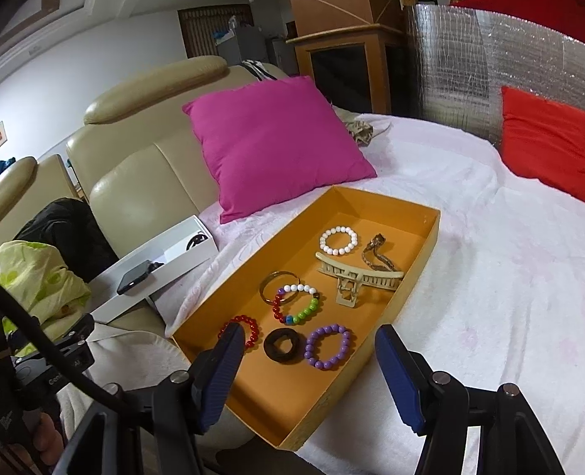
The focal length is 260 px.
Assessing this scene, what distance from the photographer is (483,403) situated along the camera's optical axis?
0.172 feet

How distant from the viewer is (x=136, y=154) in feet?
1.866

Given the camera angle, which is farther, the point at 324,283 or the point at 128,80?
the point at 128,80

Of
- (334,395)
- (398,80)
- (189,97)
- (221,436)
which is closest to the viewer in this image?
(334,395)

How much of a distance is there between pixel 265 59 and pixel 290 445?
4.873 meters

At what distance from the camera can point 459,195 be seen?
47.0 cm

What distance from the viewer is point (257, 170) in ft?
1.738

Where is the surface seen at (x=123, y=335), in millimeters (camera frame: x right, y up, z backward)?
(-302, -164, -353)

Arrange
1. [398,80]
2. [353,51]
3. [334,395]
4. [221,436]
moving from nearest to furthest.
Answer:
[334,395]
[221,436]
[353,51]
[398,80]

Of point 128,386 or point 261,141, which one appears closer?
point 128,386

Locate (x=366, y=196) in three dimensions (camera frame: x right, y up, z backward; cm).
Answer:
(12.4, 7.0, -41.4)

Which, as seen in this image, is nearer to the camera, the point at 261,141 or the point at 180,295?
the point at 180,295

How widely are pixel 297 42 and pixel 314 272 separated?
1063mm

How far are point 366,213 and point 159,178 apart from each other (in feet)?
1.601

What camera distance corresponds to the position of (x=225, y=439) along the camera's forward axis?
359 millimetres

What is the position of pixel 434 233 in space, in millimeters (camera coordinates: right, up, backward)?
(198, 9, -320)

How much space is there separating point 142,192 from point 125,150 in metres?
0.167

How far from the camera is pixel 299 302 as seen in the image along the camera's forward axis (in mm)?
340

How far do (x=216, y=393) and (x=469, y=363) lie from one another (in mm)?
277

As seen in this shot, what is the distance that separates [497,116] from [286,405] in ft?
3.860

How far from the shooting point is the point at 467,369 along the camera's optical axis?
8.06 inches

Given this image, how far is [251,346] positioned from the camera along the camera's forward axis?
30.2 cm

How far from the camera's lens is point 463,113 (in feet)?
2.652
